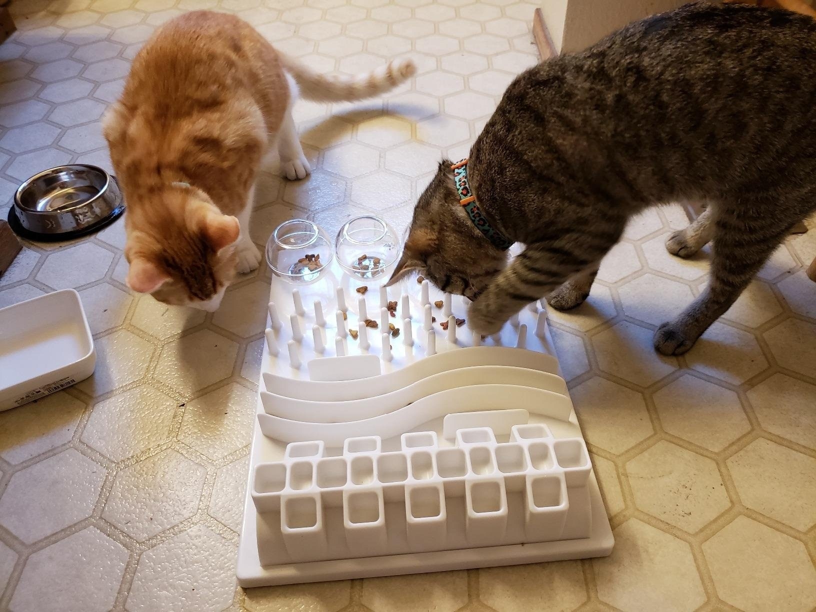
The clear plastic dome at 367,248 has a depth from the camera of 86.8 cm.
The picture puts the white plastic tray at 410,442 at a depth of 63.9 cm.
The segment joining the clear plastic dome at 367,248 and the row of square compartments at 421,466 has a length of 32.1 cm.
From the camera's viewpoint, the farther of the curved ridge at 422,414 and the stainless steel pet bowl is the stainless steel pet bowl.
